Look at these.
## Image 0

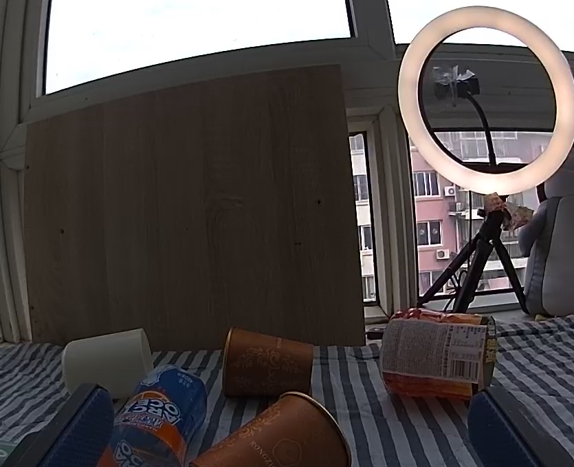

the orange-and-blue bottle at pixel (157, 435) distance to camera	24.5 cm
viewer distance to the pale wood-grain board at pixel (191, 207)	60.5 cm
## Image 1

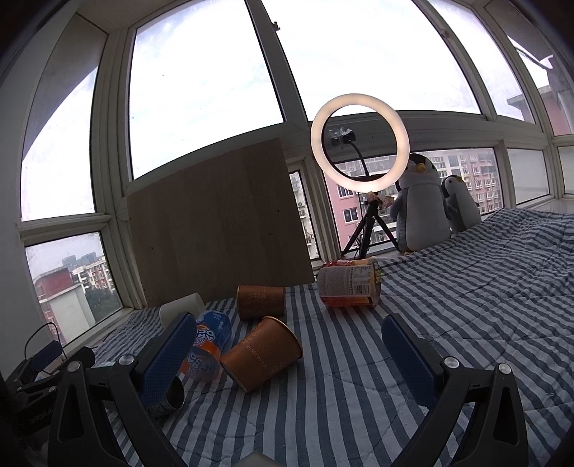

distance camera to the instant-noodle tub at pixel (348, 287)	34.4 cm
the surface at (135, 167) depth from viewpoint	64.0 cm
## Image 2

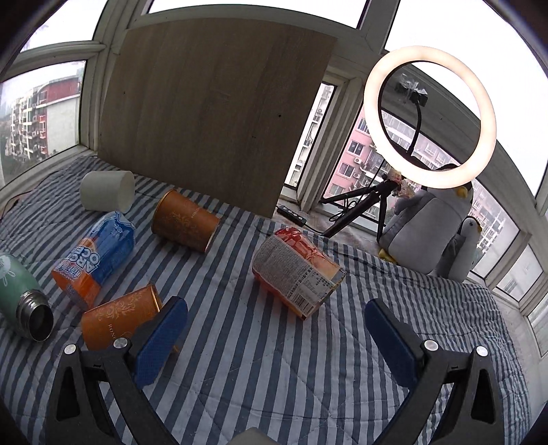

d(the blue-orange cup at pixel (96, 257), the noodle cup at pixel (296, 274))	22.8 cm
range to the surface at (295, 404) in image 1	19.0 cm
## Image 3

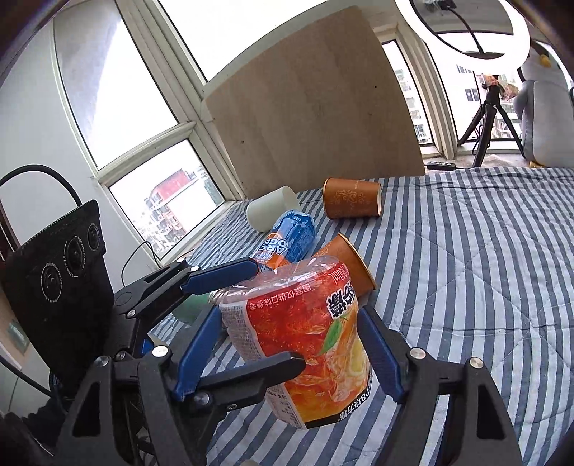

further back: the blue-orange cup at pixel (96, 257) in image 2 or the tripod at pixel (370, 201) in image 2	the tripod
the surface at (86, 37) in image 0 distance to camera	68.7 cm
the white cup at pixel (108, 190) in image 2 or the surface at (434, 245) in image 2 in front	the white cup at pixel (108, 190) in image 2
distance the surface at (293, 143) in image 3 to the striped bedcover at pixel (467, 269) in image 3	48.4 cm
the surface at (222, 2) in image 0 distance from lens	66.1 cm
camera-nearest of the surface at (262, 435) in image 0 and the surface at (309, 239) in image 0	the surface at (262, 435) in image 0
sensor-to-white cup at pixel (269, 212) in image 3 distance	43.3 cm
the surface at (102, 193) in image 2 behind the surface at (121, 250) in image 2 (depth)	4.6 cm
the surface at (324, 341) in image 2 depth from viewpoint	24.1 cm
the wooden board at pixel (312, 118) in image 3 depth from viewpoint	45.3 cm
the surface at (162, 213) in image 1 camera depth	59.8 cm
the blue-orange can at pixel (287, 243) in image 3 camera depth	29.4 cm
